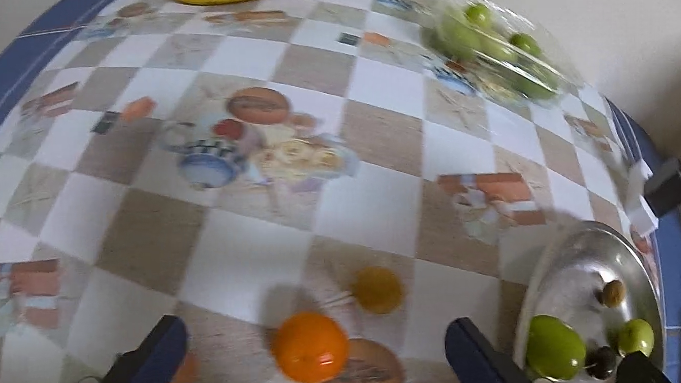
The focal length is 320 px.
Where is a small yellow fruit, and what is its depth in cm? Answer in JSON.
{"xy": [377, 289], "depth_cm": 16.2}
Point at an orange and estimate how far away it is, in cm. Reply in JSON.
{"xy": [309, 346], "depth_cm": 13.8}
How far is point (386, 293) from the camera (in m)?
0.16
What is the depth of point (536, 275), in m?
0.16
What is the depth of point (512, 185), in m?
0.22
